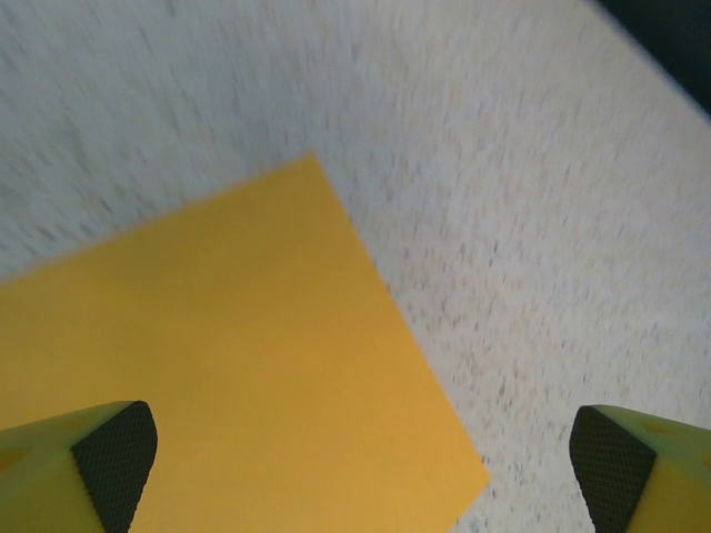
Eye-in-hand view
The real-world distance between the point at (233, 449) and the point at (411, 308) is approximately 4.2 inches.
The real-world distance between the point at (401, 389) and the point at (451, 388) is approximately 1.3 inches.
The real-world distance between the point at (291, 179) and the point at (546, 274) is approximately 7.0 inches.
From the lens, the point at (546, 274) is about 11.1 inches away.
